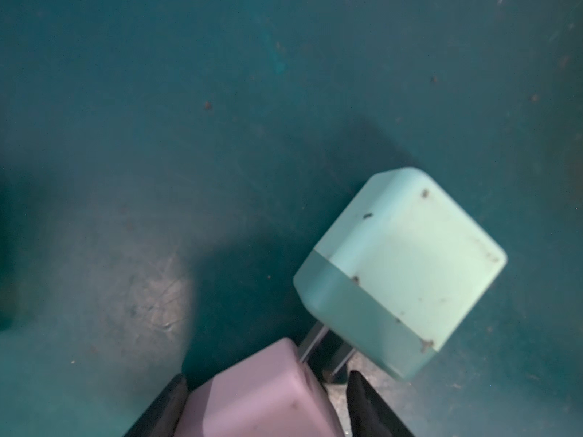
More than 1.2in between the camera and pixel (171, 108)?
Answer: yes
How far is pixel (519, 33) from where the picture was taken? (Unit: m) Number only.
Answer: 0.088
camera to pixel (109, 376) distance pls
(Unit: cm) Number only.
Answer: 8.6
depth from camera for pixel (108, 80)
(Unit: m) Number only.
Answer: 0.073
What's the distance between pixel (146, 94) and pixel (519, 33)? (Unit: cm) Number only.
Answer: 12.0
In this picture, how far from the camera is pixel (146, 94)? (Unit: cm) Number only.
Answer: 7.5
